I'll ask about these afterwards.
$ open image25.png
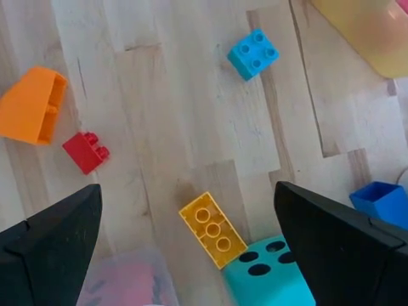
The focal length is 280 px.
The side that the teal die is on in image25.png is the right.
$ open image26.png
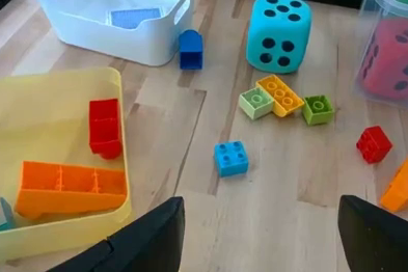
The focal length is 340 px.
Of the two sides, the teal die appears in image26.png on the right.
